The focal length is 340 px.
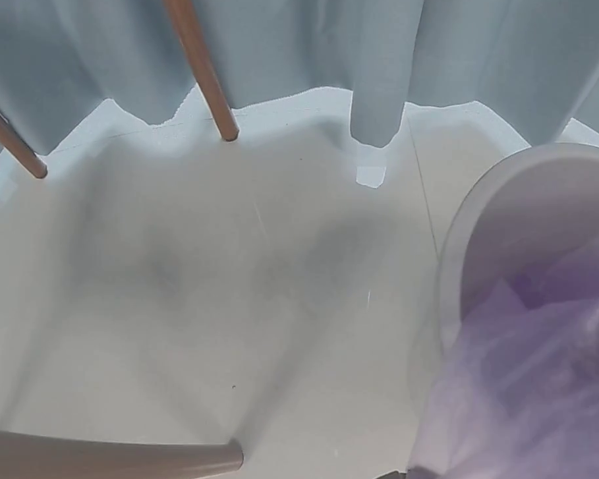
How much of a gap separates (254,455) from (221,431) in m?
0.044

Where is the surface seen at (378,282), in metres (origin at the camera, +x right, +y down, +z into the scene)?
(0.089, 0.049, 0.383)

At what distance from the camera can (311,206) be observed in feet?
1.446

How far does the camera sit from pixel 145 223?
0.468 metres

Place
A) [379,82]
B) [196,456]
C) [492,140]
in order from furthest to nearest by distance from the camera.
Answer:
[492,140] → [379,82] → [196,456]

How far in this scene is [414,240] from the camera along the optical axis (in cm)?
40.1

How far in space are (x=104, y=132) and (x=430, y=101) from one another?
1.695 ft

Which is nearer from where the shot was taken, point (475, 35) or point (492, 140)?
point (475, 35)

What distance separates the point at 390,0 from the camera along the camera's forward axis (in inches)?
10.08

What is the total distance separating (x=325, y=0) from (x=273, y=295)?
14.12 inches

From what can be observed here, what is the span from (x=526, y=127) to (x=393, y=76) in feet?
0.759

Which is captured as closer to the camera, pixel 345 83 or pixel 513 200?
pixel 513 200

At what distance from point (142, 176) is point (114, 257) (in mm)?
125

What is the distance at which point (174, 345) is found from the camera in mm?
387

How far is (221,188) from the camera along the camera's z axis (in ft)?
1.551

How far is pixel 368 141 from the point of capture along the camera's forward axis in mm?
412

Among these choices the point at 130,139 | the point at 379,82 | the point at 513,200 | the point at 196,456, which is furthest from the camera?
the point at 130,139

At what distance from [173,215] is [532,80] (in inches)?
19.61

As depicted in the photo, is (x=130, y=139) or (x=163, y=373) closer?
(x=163, y=373)

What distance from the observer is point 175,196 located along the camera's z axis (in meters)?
0.480

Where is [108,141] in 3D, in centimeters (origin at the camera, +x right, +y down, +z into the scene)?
(-31.7, -16.4, 55.2)

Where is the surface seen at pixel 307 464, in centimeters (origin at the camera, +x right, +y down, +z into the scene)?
(-0.3, 22.6, 30.5)

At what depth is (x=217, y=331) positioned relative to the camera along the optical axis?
0.387 m
